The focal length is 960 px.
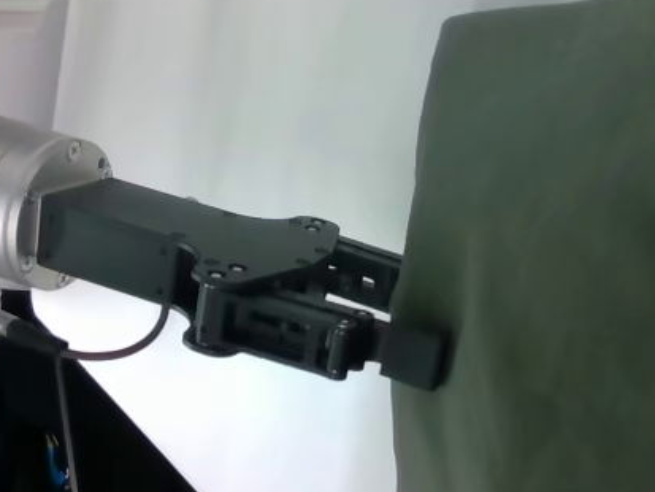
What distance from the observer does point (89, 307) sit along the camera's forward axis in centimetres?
73.5

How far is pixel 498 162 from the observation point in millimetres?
327

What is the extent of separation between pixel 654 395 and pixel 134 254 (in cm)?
17.2

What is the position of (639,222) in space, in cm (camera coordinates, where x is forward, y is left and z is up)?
(28.5, -9.4, 0.7)

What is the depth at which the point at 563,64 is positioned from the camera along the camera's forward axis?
12.55 inches

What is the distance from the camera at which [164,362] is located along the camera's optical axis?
62.0 centimetres

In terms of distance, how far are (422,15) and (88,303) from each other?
41.0 centimetres

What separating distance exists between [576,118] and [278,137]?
0.792 ft

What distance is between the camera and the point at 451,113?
0.35 meters

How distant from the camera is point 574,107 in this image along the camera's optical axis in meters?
0.31

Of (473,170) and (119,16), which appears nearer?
(473,170)

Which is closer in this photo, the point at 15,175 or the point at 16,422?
the point at 15,175

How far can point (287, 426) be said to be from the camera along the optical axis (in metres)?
0.49

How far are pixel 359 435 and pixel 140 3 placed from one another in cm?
39.3

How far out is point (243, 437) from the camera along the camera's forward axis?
0.53m

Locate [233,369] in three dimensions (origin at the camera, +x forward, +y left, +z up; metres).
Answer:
(0.545, 0.053, -0.069)

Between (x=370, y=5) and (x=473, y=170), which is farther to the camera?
(x=370, y=5)

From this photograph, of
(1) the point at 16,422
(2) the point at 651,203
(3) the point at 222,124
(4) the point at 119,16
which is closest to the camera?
(2) the point at 651,203

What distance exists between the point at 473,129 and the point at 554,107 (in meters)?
0.03

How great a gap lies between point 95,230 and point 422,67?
0.17 m

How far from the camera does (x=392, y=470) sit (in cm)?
42.3

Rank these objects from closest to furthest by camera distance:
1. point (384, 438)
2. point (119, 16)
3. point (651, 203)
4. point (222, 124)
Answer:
point (651, 203), point (384, 438), point (222, 124), point (119, 16)

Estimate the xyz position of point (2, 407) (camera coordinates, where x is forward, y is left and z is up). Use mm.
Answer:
(1900, 625, -311)
